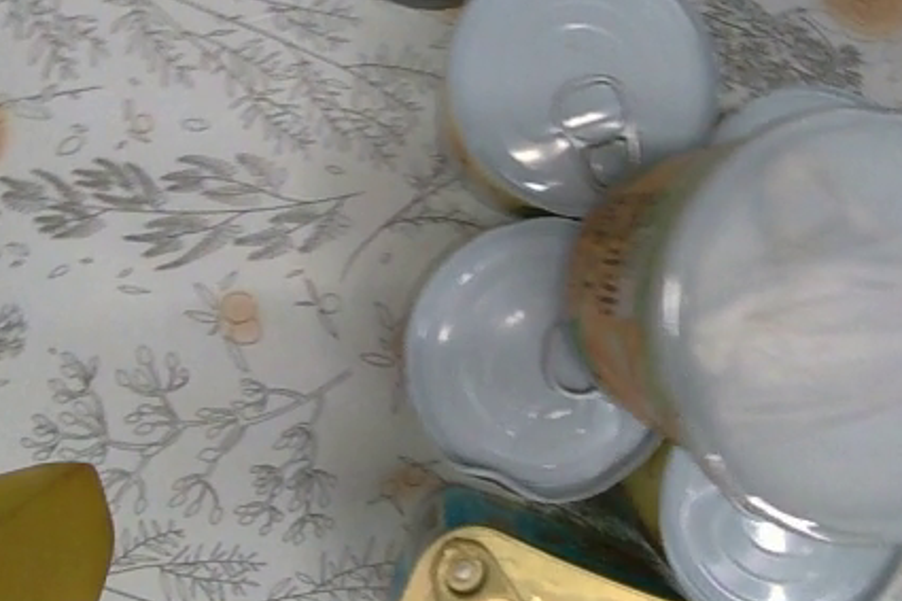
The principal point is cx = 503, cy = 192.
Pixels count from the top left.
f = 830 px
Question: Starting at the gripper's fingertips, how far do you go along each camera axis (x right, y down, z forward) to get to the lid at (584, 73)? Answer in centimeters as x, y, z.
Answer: (2.0, -6.7, 13.3)

